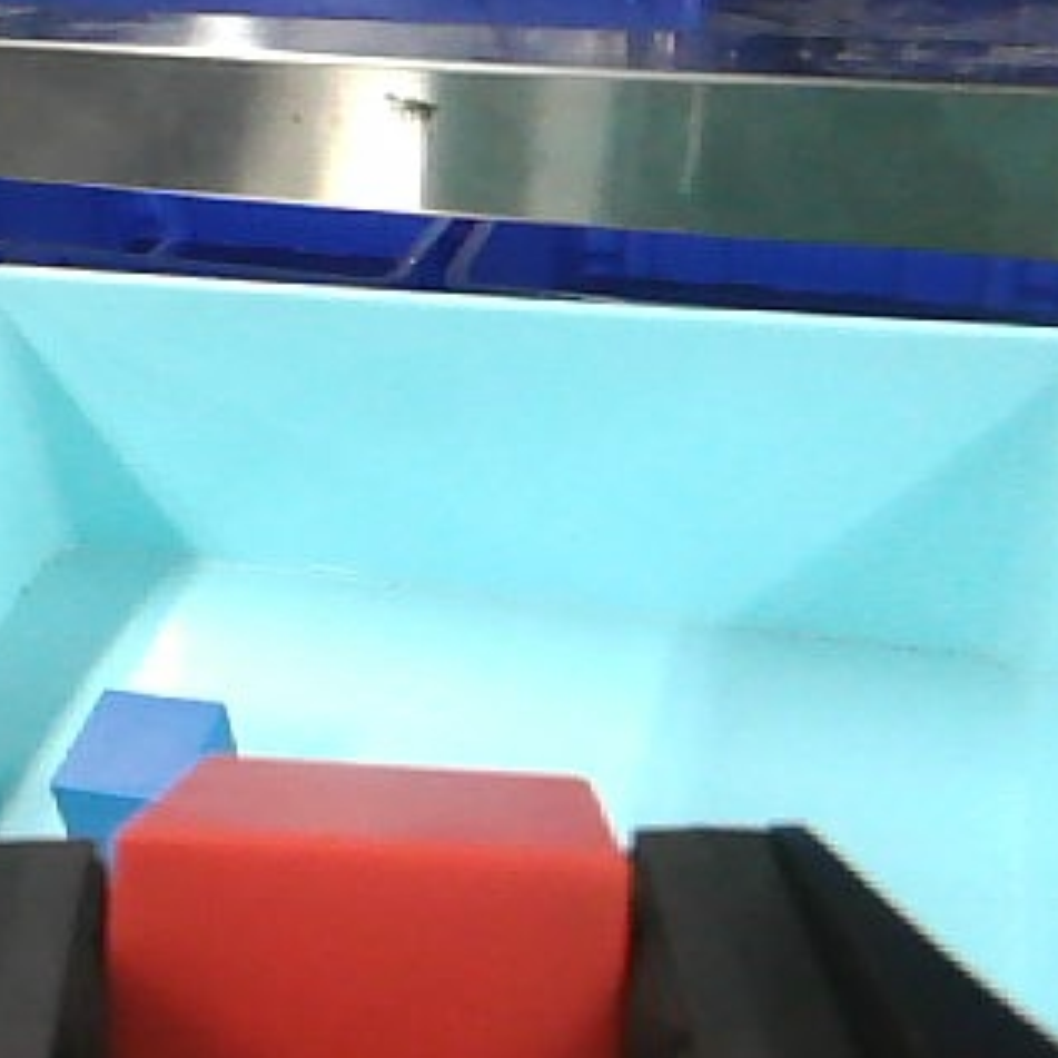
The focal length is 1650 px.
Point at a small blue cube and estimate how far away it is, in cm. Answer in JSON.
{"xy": [138, 752], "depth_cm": 40.5}
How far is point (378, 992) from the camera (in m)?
0.103
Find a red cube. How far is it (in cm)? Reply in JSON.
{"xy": [348, 1032], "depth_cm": 10.4}
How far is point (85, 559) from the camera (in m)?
0.531
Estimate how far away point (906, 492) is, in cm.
43.7
